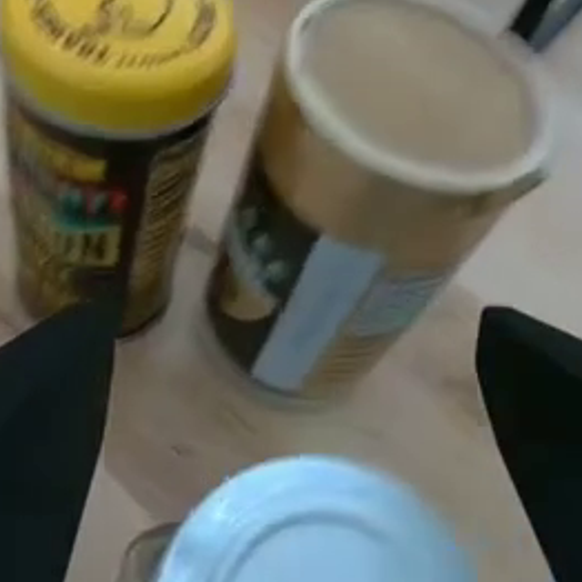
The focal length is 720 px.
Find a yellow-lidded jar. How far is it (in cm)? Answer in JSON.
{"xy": [118, 12], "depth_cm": 14.4}
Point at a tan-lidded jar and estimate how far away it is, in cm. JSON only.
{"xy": [398, 145], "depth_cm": 13.5}
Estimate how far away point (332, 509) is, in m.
0.095
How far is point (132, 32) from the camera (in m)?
0.142
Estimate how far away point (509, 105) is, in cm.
14.8
